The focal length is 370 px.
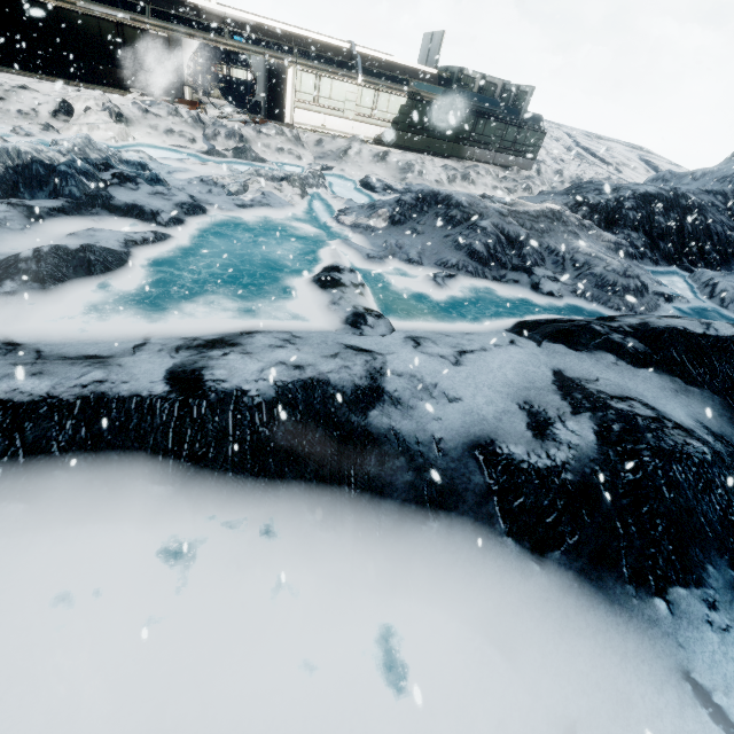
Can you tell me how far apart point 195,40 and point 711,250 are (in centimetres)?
2742

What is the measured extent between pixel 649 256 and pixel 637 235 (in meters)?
1.39

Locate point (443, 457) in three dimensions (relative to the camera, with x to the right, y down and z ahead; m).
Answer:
(0.91, 1.08, 4.39)

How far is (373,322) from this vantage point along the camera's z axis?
22.3ft

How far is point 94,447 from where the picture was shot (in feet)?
12.3

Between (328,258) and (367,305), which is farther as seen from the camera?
(328,258)

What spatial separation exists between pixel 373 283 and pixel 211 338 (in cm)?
471

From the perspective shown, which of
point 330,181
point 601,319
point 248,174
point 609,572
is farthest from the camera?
point 330,181

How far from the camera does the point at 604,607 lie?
11.5 ft

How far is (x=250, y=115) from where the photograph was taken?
20281mm

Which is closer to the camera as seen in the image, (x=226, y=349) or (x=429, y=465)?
(x=429, y=465)

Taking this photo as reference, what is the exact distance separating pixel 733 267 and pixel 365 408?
23.1m

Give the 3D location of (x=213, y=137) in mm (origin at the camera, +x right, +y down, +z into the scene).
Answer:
(-7151, -10740, 17141)

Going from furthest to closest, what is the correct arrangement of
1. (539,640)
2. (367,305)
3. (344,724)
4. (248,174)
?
(248,174)
(367,305)
(539,640)
(344,724)

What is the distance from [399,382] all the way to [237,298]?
12.8 feet

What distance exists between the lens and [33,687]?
8.34ft

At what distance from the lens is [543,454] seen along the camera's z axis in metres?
4.50

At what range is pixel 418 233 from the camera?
11.1 metres

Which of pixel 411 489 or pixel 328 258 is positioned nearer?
pixel 411 489

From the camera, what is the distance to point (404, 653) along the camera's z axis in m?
3.10

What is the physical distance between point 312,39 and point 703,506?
92.9 feet

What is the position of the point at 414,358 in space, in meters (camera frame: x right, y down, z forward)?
(0.75, -0.14, 5.80)

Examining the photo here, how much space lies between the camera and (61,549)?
3.19m
